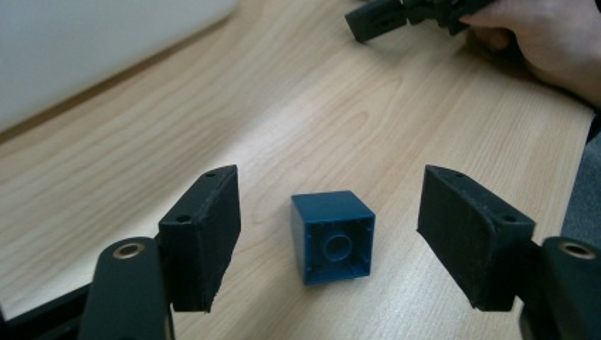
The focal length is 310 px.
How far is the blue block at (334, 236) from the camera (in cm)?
14.1
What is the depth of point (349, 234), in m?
0.133
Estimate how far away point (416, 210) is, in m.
0.172
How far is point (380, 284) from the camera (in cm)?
14.8
